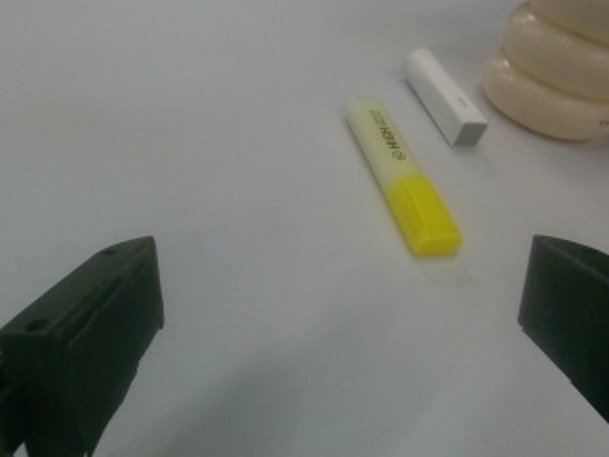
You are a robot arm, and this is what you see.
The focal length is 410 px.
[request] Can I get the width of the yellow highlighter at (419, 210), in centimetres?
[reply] 2.1 centimetres.
